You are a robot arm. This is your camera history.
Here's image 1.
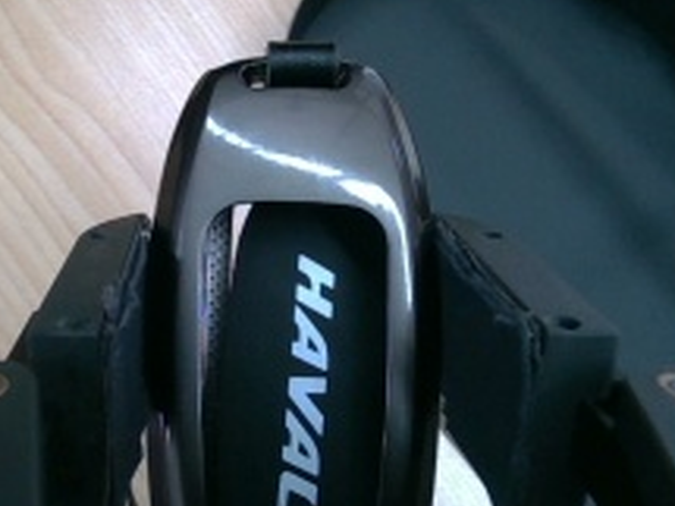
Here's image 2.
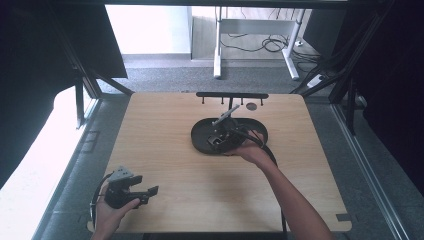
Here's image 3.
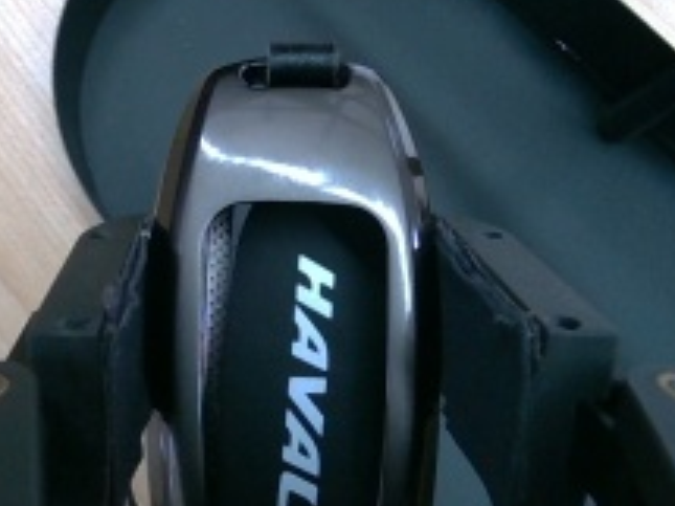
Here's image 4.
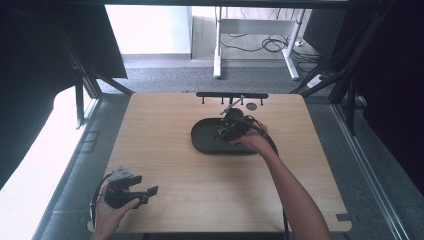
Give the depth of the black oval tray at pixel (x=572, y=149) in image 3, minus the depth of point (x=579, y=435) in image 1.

15.4 centimetres.

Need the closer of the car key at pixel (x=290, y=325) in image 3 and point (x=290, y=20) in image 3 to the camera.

The car key at pixel (x=290, y=325) in image 3.

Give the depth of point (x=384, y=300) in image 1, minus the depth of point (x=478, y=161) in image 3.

-13.8 centimetres.

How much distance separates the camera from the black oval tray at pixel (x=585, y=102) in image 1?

26.1 centimetres.

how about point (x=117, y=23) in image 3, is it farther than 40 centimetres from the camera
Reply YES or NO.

NO.

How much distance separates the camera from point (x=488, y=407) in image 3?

8.1 centimetres.

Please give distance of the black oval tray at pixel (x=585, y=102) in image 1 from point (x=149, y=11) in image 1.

16.4 centimetres.

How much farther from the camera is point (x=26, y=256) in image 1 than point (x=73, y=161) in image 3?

3.0 centimetres.

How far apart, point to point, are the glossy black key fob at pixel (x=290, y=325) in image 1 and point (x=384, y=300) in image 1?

1.2 centimetres.

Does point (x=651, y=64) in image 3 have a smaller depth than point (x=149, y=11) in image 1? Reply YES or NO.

YES.

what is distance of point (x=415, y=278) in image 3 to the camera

8.9 centimetres.

